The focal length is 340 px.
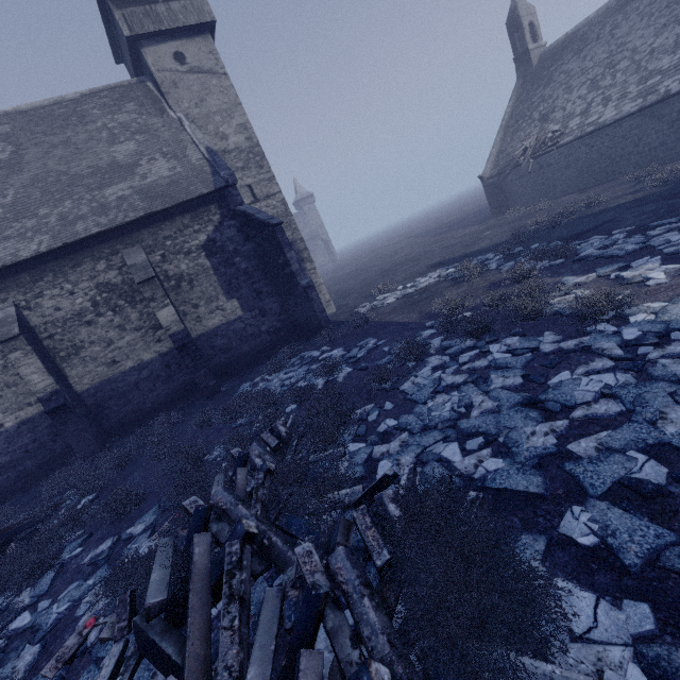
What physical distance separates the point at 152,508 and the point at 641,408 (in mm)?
8049

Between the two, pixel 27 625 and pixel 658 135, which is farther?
pixel 658 135

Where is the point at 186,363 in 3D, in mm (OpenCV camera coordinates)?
(-5599, 872, 12398)

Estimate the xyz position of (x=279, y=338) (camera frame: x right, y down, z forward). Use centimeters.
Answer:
(-262, -7, 1487)

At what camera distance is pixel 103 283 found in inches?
483

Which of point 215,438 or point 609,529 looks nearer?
point 609,529

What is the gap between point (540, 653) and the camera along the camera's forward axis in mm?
2252

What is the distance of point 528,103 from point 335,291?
18625mm

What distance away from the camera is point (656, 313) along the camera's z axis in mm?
5371

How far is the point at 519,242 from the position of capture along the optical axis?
14.3m

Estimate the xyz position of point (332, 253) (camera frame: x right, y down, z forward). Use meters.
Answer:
(-1.75, -19.04, 74.75)

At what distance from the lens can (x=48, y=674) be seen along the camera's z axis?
12.8 feet

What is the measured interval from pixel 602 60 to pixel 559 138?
171 inches

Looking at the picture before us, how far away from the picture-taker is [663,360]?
4332mm

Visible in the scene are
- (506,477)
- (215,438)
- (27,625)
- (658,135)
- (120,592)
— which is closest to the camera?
(506,477)

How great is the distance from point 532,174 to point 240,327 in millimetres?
21279

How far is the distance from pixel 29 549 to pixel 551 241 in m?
16.7

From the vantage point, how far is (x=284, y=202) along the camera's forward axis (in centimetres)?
1683

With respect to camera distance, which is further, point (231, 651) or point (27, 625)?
point (27, 625)

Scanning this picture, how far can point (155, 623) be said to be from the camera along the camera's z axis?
3.67 metres

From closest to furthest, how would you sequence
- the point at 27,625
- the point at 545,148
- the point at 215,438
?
the point at 27,625, the point at 215,438, the point at 545,148

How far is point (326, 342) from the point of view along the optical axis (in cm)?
1294

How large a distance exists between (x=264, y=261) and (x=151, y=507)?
32.3ft
